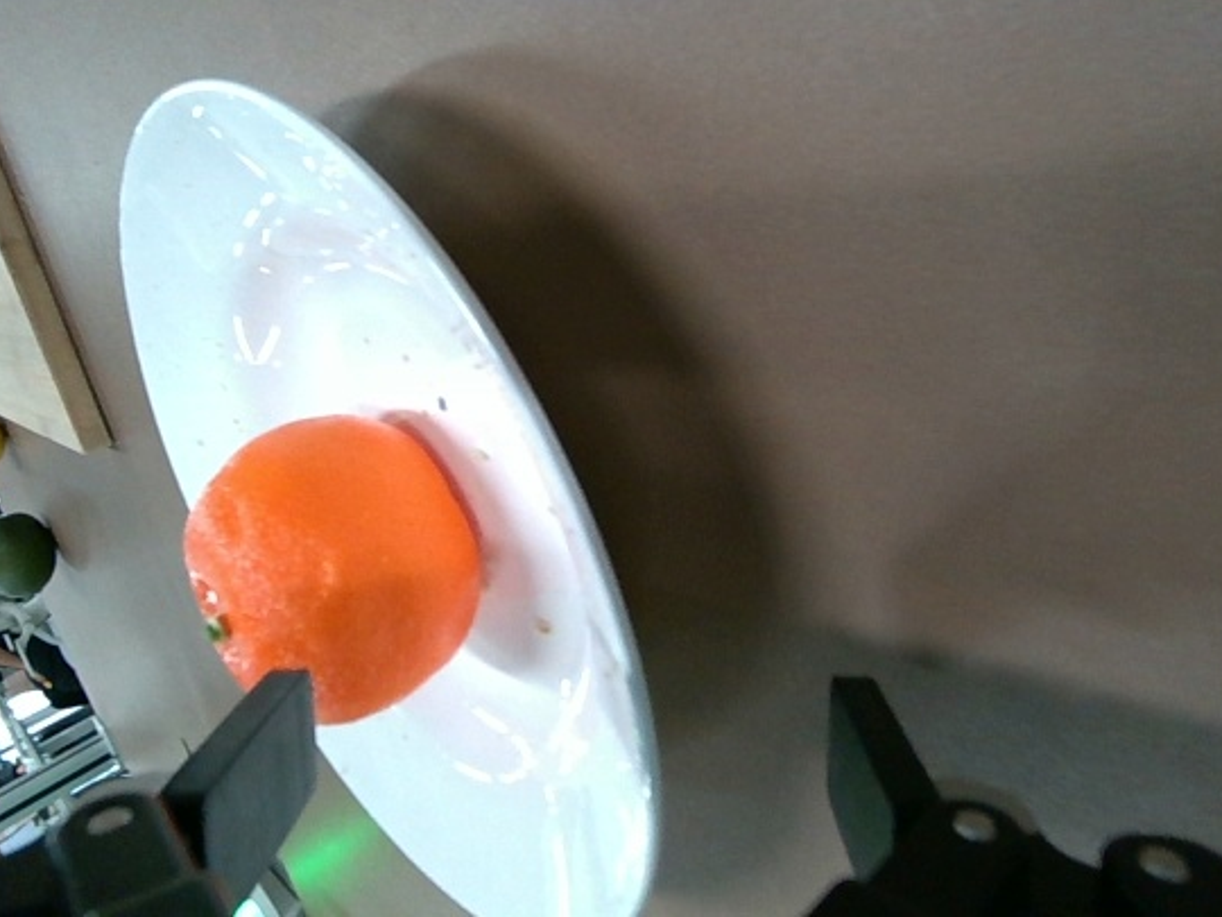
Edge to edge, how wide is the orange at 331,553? Approximately 0.062 meters.
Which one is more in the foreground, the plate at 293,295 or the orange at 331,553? The orange.
